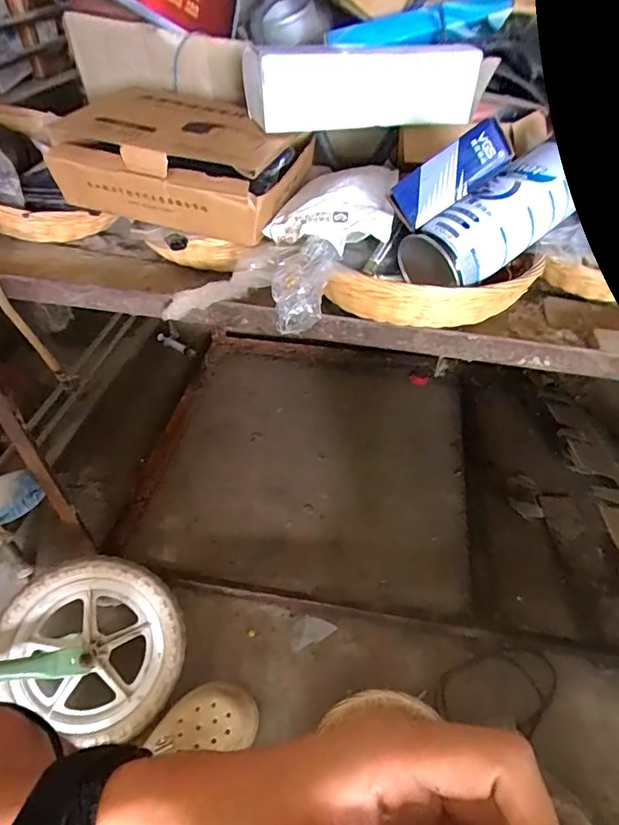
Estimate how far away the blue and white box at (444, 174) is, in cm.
36.3
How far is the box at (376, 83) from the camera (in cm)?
44.2
